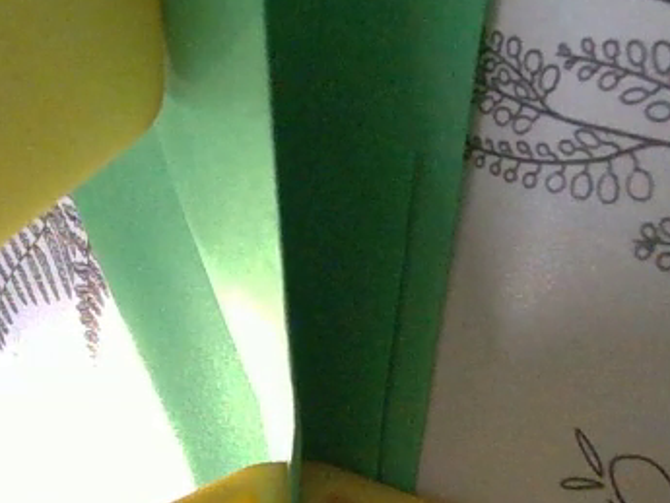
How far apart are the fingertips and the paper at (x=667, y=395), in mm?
49 millimetres.

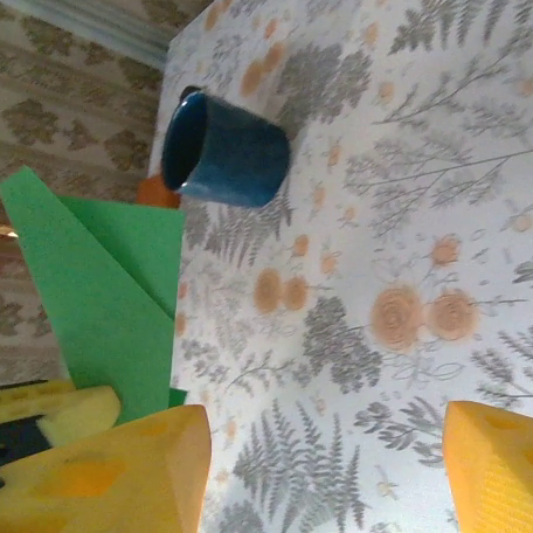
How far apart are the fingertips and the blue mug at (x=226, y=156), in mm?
303 millimetres.

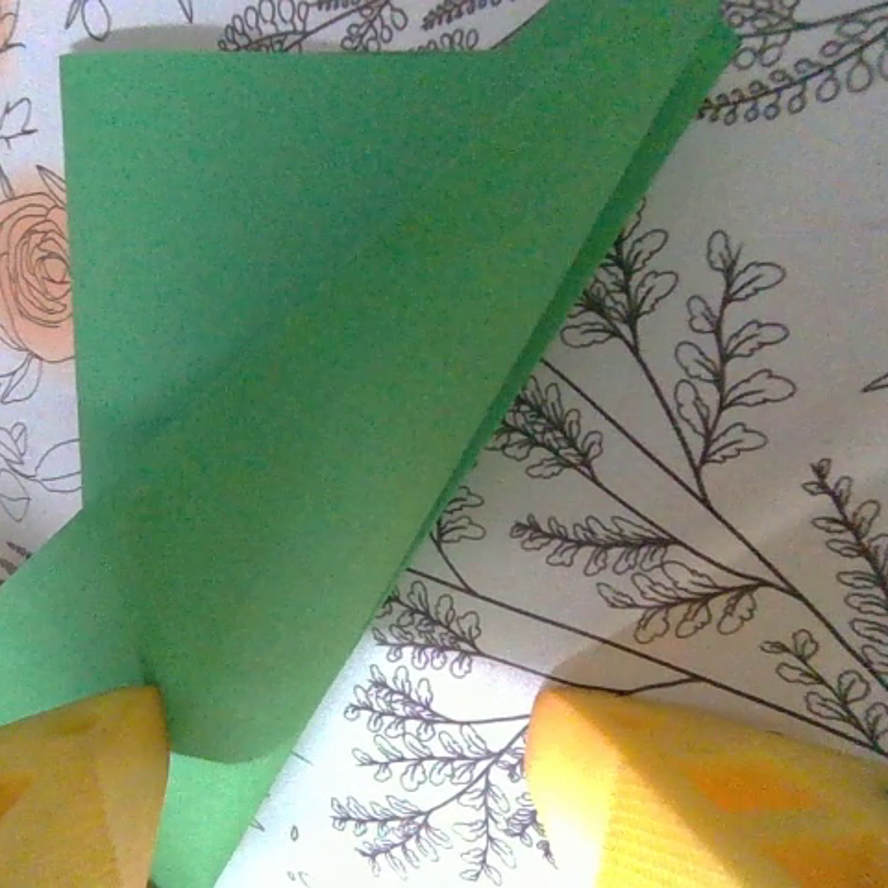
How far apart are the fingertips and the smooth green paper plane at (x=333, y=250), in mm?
59 millimetres.

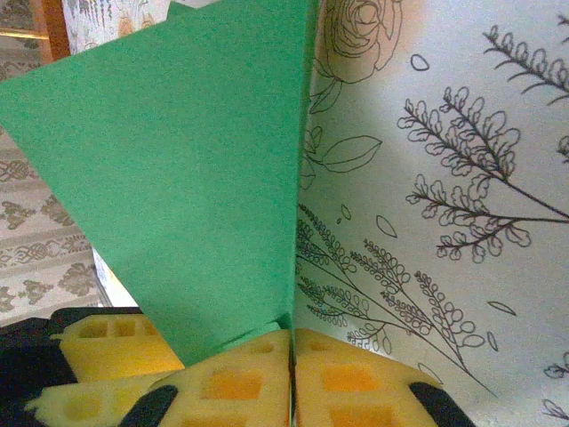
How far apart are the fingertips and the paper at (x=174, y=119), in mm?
65 millimetres.

